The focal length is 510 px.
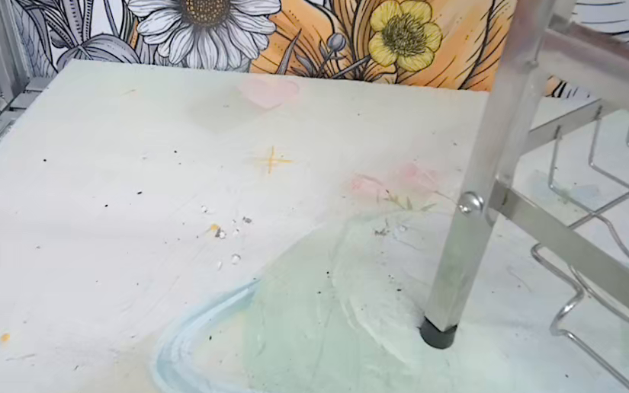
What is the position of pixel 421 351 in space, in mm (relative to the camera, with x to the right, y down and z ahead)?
(49, 69, 256)

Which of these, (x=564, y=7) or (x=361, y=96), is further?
(x=361, y=96)

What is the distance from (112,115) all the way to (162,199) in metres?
0.110

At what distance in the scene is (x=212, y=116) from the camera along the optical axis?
1.302ft

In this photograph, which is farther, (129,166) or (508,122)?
(129,166)

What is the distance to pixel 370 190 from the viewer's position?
13.66 inches

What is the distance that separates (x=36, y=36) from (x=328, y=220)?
324mm

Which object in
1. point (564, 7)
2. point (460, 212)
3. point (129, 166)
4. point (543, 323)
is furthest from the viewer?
point (129, 166)

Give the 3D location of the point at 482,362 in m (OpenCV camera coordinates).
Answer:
(0.077, 0.073, 0.256)

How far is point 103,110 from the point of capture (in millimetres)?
392

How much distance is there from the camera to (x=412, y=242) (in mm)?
314

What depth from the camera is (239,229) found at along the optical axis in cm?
30.6

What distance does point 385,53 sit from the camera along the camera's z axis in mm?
450

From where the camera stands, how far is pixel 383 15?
0.431 m

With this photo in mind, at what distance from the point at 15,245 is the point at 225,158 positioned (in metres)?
0.145

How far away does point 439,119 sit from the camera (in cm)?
42.1

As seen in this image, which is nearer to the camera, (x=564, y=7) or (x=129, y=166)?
(x=564, y=7)

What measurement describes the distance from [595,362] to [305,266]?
0.476 feet

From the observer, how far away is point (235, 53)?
0.451 m

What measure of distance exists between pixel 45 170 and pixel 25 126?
2.41 inches

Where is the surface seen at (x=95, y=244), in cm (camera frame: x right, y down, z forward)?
(-12.9, 2.6, 28.5)

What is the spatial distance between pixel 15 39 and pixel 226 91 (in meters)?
0.200

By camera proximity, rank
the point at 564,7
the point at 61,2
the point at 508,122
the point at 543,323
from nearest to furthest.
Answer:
1. the point at 564,7
2. the point at 508,122
3. the point at 543,323
4. the point at 61,2
